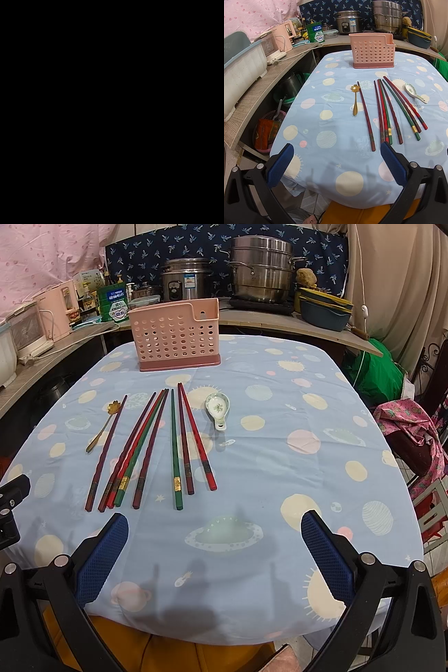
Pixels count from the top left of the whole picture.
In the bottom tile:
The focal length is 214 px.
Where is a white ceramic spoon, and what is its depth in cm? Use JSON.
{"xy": [219, 410], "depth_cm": 32.6}
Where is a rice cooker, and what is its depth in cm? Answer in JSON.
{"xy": [185, 279], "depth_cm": 72.1}
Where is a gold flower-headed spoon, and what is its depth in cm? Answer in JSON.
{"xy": [103, 427], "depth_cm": 31.8}
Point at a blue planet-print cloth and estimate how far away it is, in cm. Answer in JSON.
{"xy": [283, 465], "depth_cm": 25.4}
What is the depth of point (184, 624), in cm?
14.2
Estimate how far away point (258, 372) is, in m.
0.411
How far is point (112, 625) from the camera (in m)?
0.135
